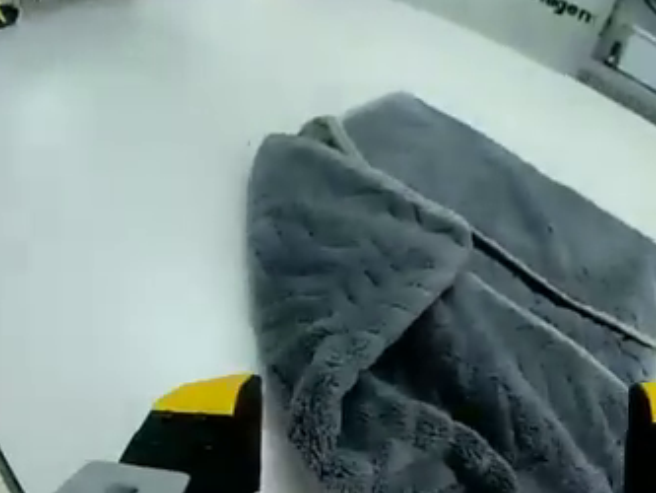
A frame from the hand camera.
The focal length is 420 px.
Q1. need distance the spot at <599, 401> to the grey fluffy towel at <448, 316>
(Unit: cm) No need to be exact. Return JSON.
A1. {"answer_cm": 10}

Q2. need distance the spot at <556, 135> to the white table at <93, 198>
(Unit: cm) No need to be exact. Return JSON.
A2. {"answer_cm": 56}

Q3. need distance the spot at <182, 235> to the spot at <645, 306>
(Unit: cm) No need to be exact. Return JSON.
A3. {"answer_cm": 32}

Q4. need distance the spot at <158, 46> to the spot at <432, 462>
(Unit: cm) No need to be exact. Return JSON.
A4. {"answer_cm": 52}

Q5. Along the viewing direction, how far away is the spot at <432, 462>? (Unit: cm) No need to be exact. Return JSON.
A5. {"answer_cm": 14}

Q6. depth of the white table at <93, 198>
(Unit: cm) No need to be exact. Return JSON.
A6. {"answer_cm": 25}

